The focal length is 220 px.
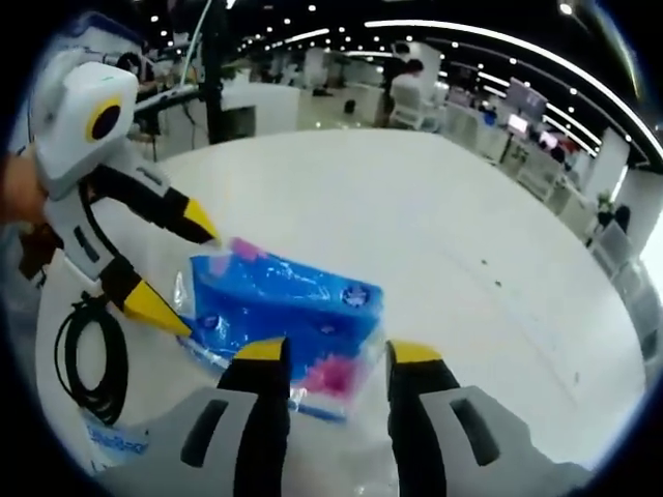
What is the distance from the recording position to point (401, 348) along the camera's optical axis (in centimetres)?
9.3

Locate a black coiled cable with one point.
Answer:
[89,357]

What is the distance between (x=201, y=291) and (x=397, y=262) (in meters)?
0.17

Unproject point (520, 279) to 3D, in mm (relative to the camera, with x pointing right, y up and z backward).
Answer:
(245, -46, -213)

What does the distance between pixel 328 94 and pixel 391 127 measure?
8.876 feet

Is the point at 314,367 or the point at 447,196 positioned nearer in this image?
the point at 314,367

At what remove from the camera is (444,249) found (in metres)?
0.23

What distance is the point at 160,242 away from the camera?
0.19 metres

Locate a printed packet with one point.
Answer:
[115,439]

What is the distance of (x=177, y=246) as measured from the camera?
0.19 meters

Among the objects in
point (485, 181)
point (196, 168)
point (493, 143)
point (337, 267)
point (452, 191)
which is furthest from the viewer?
point (493, 143)

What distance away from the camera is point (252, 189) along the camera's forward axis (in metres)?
0.27

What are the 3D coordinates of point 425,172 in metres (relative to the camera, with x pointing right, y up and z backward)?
(0.179, 0.145, -0.400)

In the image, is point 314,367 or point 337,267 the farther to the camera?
point 337,267

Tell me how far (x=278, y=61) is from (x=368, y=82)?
1.98 meters

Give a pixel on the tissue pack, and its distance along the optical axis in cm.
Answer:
(290, 311), 13.1 cm

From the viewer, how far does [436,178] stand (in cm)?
38.6

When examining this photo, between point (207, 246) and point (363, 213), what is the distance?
0.590ft

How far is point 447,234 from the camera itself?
10.08 inches

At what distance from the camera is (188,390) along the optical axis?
99 millimetres
